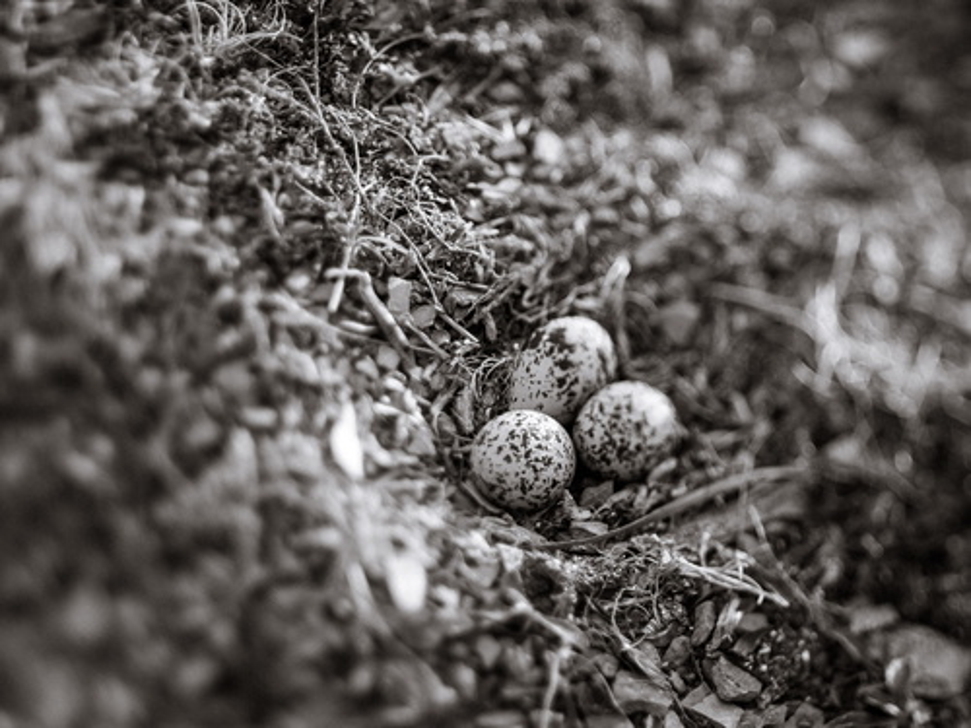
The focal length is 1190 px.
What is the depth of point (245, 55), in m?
0.34
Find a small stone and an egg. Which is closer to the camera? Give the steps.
Small stone: at (641, 695), depth ≈ 31.9 cm
Egg: at (562, 367), depth ≈ 35.3 cm
Compare the depths: 31.9 < 35.3
Answer: small stone
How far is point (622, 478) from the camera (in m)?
0.36
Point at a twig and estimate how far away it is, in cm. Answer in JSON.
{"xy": [682, 505], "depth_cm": 35.5}
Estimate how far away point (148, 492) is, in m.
0.27
